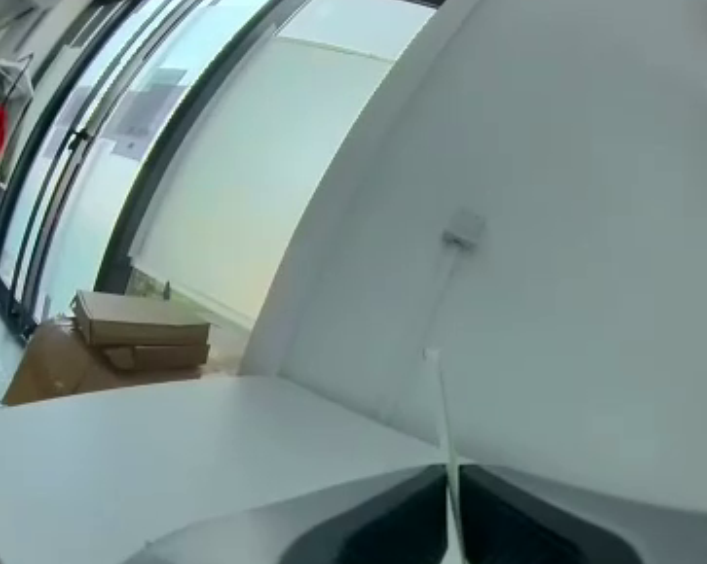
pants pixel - not visible
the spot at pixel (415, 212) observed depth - 70.6 cm
